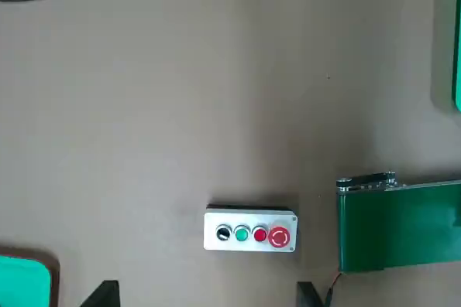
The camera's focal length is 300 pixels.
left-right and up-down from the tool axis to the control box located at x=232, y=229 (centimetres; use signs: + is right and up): 1.4, -7.1
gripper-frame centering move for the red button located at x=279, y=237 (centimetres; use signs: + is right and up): 9.6, -8.1
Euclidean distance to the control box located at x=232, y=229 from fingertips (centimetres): 39.1
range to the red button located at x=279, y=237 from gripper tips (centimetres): 39.1
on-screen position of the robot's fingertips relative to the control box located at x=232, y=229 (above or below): below
